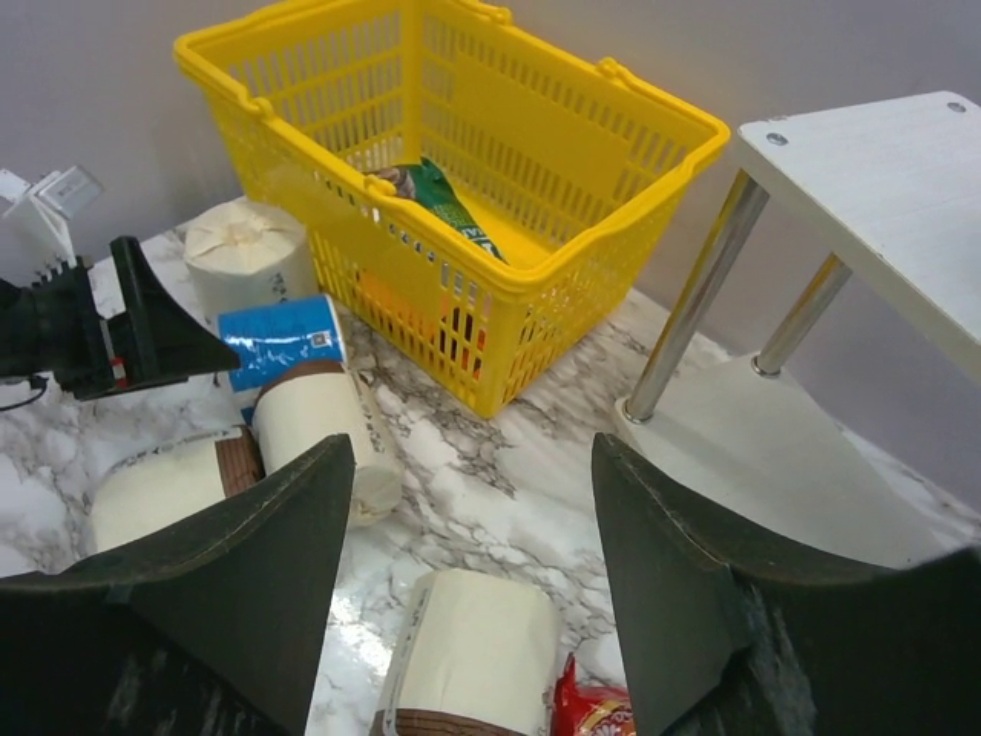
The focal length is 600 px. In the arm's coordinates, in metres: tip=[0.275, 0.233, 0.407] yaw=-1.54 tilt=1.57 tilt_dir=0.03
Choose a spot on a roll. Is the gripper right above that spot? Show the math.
Roll: at (471, 670)
Going straight down, the gripper lands at: (435, 702)
Gap right in the image ≈ 0.022 m
Gap up in the image ≈ 0.018 m
Image right, in the arm's axes = (cos(yaw), sin(yaw)) = (cos(-1.54), sin(-1.54)) = (0.031, -1.000)
Image up, in the arm's axes = (-sin(yaw), cos(yaw)) = (1.000, 0.031)
Move = gap right × image right + gap up × image up = 0.022 × (0.031, -1.000) + 0.018 × (1.000, 0.031) = (0.019, -0.021) m
Target = tip + move = (0.275, 0.233) + (0.019, -0.021) = (0.294, 0.212) m
Length of the move = √(0.019² + (-0.021)²) = 0.028 m
Lined up (within 0.02 m)? 0.028 ≥ 0.02, so no
